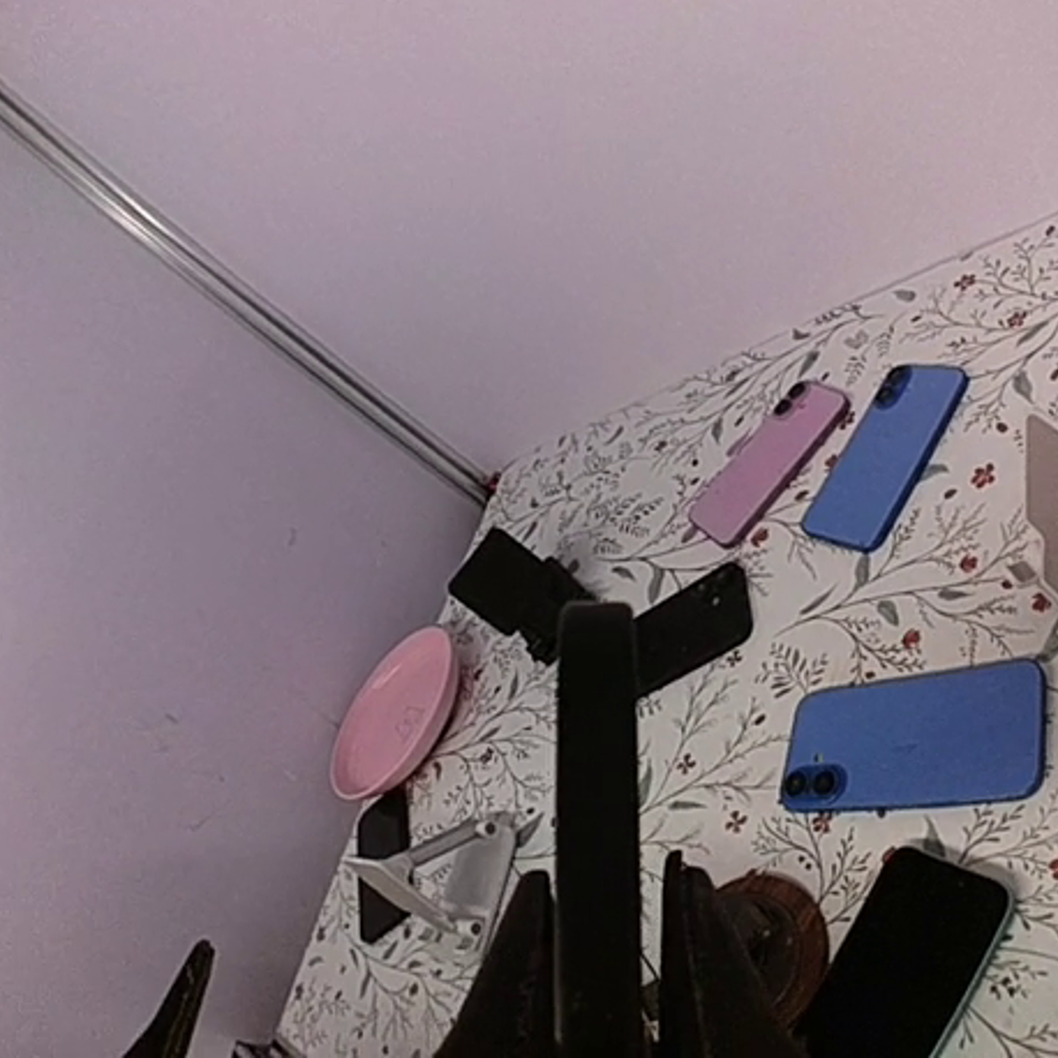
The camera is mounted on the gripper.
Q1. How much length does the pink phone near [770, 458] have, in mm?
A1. 146 millimetres

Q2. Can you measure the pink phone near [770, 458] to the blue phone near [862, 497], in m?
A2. 0.110 metres

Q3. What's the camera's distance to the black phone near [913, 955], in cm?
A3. 28.8 centimetres

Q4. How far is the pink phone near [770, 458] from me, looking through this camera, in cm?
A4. 58.8 centimetres

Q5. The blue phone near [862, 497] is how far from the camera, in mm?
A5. 491 millimetres

